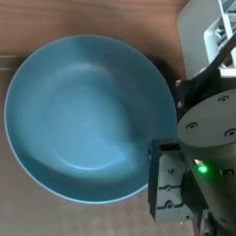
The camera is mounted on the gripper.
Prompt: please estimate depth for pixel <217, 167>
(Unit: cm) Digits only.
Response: 15.1

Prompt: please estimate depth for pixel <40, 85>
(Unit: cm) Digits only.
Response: 39.4

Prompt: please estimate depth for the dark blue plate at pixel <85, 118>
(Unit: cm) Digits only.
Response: 41.3

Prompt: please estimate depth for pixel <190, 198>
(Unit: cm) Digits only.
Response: 25.3

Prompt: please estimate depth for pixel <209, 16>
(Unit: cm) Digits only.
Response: 41.8

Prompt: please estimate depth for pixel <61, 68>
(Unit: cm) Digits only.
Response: 40.7

